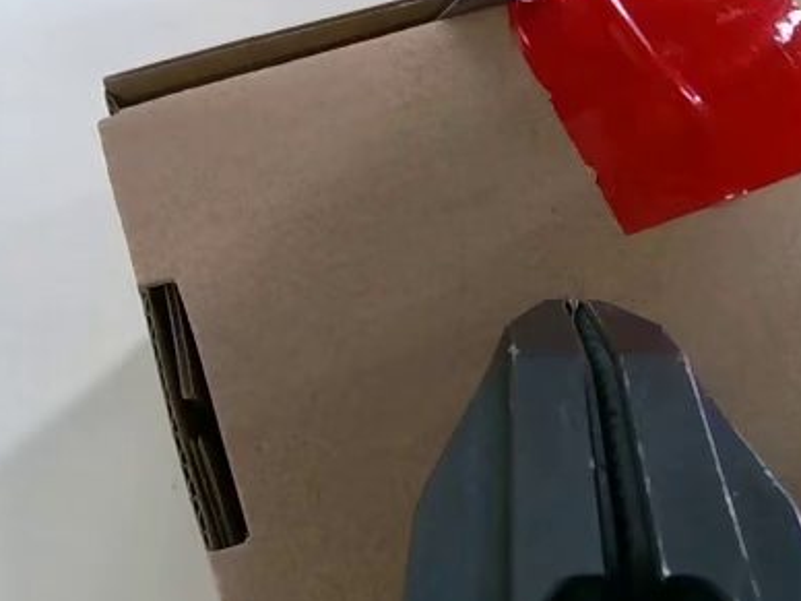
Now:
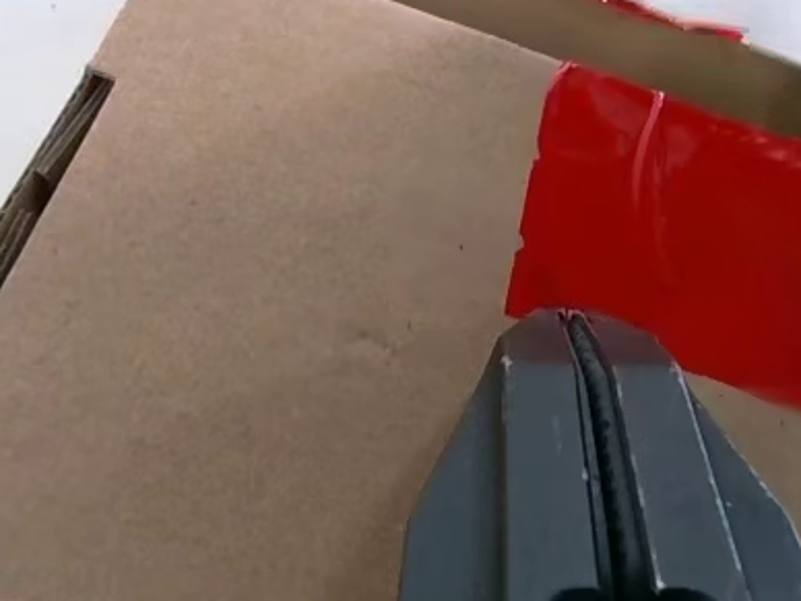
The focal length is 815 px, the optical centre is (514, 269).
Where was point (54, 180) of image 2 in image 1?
moved
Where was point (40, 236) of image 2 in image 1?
moved
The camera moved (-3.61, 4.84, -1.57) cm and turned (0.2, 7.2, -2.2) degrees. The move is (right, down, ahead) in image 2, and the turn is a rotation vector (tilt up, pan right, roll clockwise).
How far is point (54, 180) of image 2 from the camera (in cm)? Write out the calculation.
In image 1: it moved, so can't triangulate
Depth ≈ 10.1 cm
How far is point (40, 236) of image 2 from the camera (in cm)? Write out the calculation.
In image 1: it moved, so can't triangulate
Depth ≈ 9.8 cm
